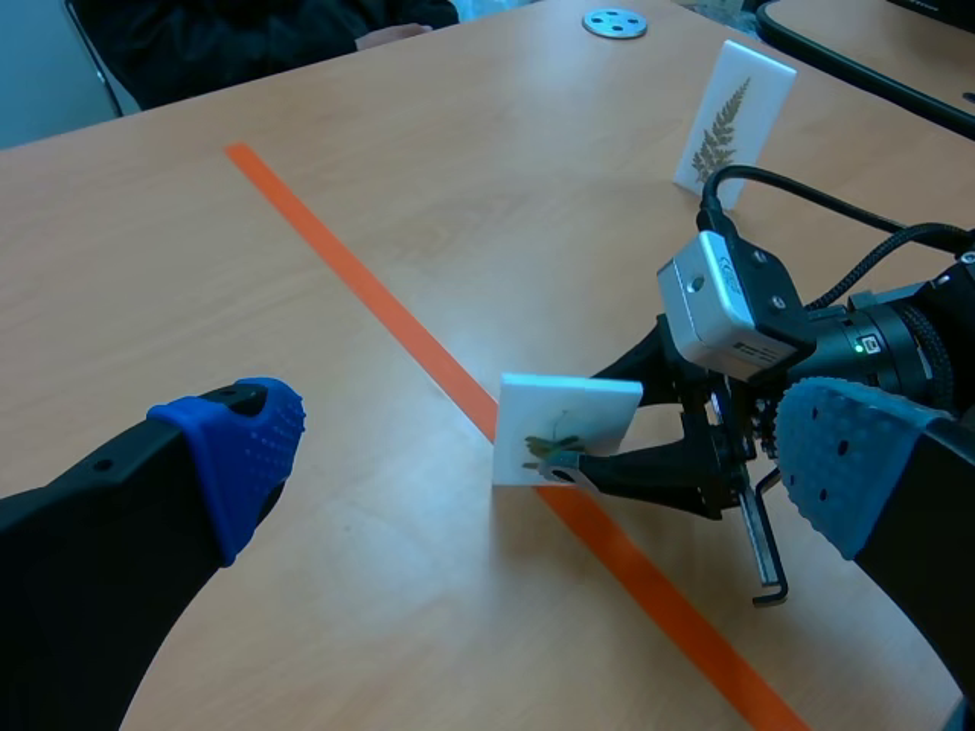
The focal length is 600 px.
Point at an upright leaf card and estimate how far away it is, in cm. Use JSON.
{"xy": [565, 427], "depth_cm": 27.4}
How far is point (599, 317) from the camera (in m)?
0.406
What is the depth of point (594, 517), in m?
0.316
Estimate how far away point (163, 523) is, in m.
0.079
